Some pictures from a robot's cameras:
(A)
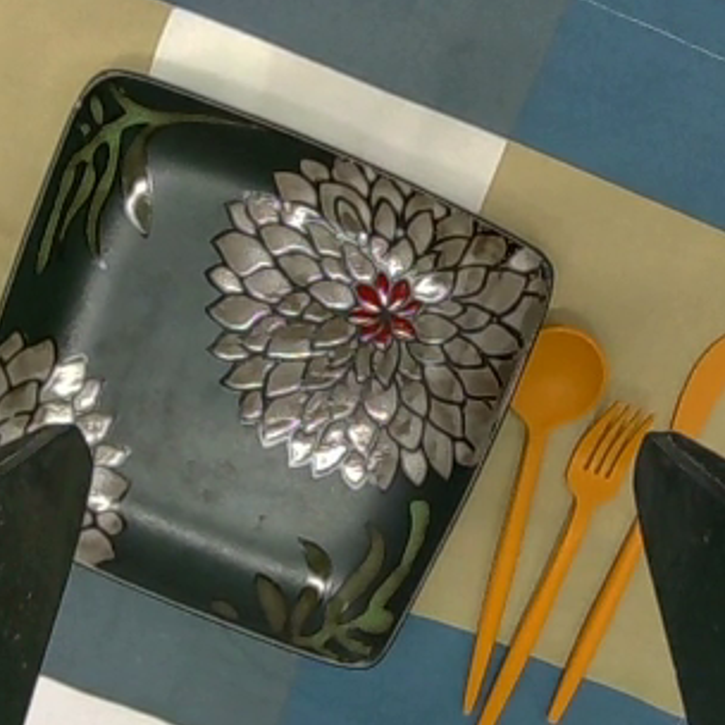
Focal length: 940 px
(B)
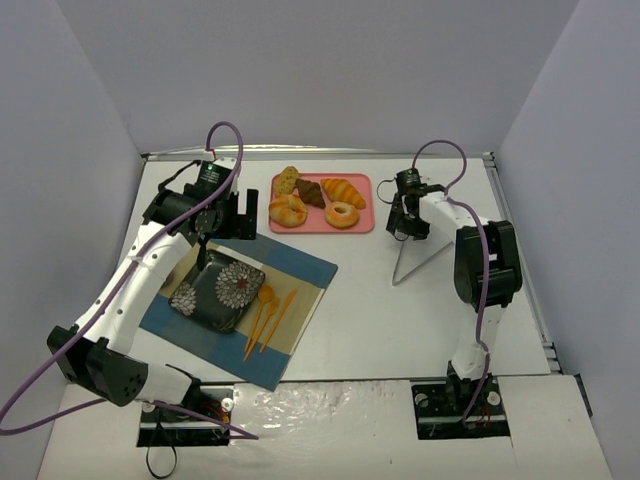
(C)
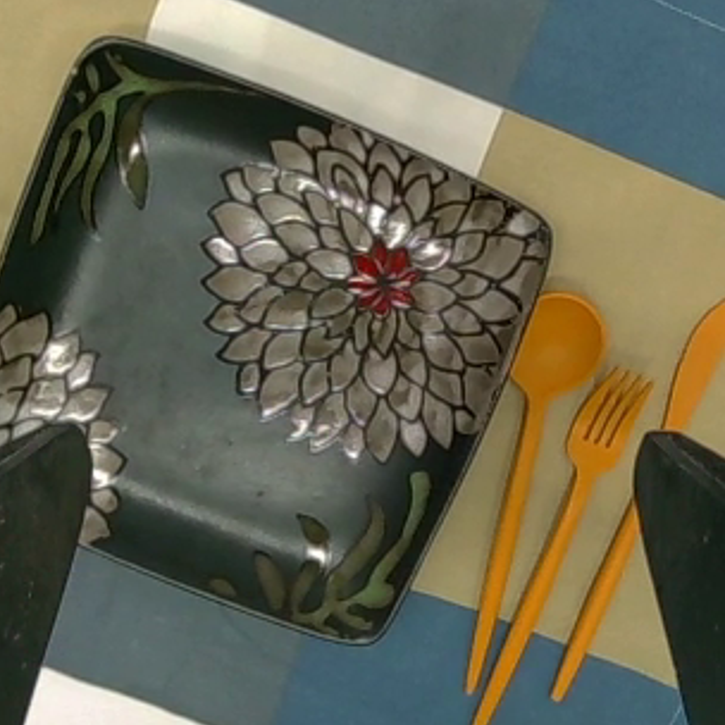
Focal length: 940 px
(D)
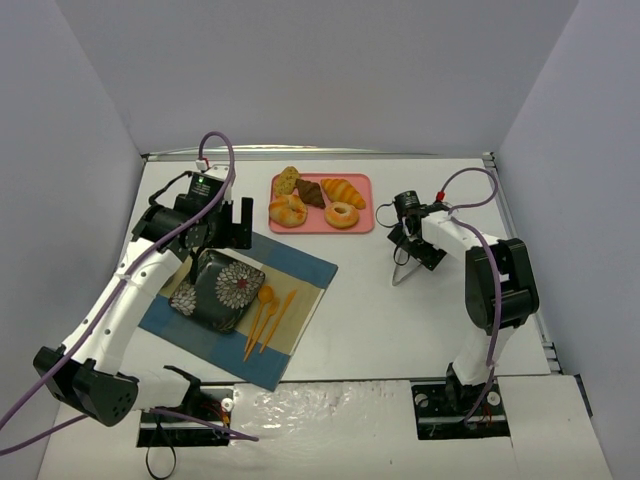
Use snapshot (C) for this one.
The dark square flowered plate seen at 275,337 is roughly 19.4 cm across.
